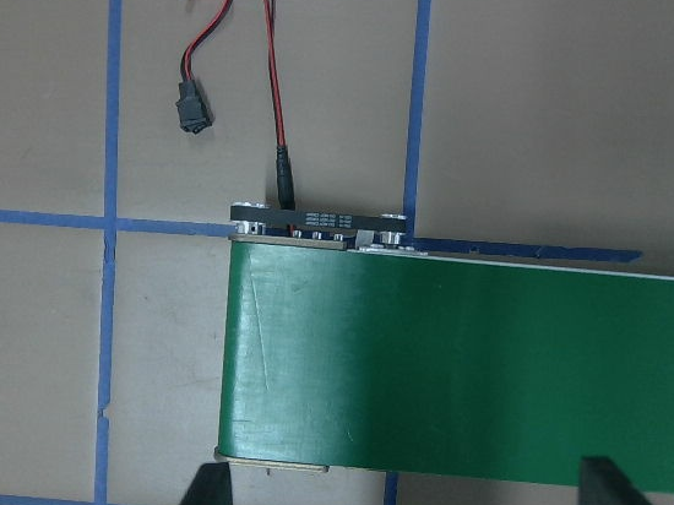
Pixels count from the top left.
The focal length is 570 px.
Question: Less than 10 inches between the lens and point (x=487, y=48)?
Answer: no

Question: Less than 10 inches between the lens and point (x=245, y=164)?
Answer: no

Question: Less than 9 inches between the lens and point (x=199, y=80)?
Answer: no

